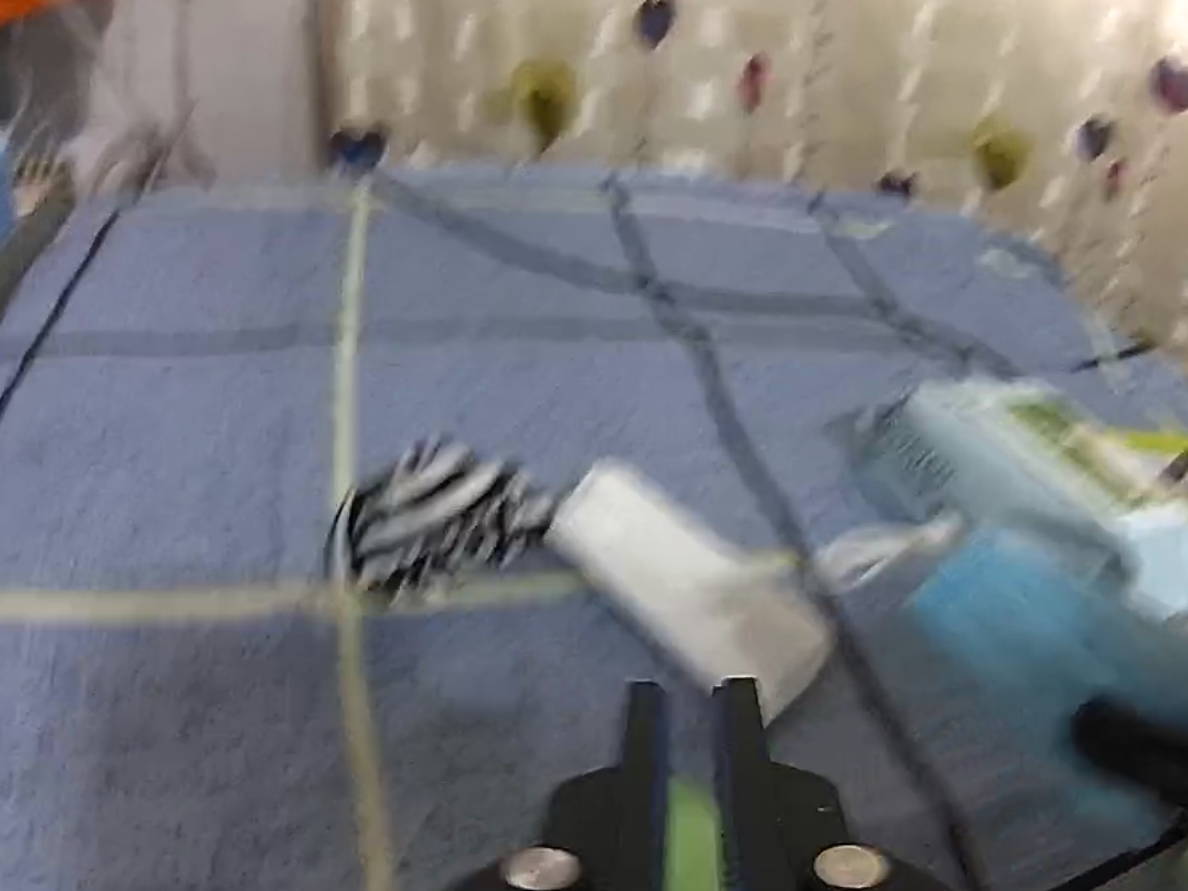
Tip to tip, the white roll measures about 10.2 cm.
